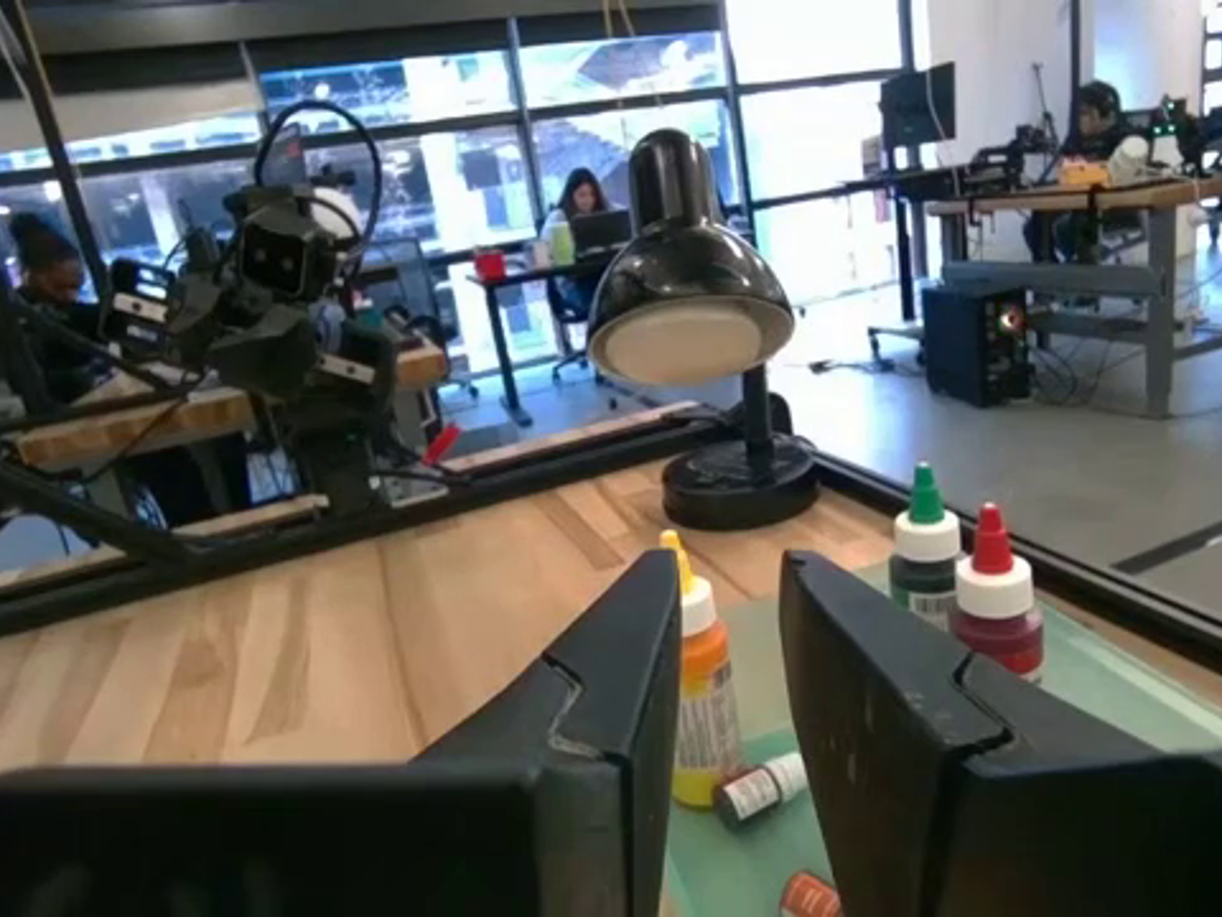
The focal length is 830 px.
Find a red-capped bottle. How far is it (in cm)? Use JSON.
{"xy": [994, 622], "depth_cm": 30.8}
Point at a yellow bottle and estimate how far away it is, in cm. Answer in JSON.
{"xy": [706, 724], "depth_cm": 34.0}
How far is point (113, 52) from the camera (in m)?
3.48
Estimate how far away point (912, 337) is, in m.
3.90
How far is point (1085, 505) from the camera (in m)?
2.54
